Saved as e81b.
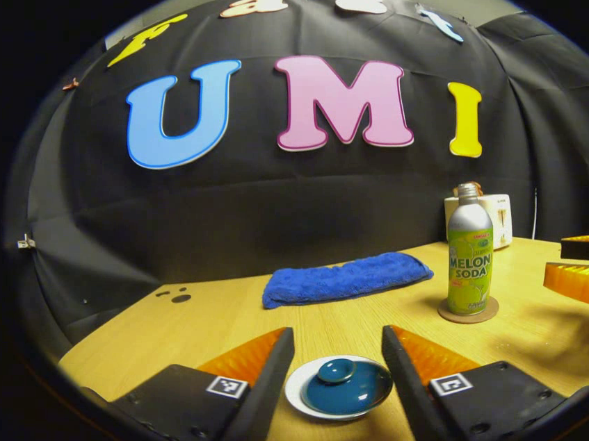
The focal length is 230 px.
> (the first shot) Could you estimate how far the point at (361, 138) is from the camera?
56.0 cm
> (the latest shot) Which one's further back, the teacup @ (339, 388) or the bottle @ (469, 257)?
The bottle
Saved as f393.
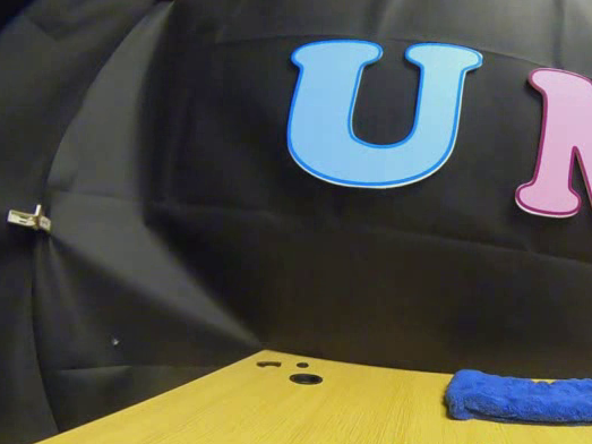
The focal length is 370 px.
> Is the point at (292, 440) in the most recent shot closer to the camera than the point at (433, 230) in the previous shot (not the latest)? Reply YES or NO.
YES
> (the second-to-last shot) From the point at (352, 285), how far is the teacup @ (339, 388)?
32.7 cm
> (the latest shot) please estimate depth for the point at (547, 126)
54.0 cm
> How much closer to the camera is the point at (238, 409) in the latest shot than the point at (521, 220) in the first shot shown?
18.4 cm
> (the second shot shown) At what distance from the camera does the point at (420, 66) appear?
61.0 cm
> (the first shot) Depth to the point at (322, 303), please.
38.5 cm
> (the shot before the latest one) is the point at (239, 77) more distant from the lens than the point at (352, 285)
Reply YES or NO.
YES
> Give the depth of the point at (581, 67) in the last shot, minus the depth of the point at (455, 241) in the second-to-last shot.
29.4 cm
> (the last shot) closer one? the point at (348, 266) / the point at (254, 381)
The point at (254, 381)
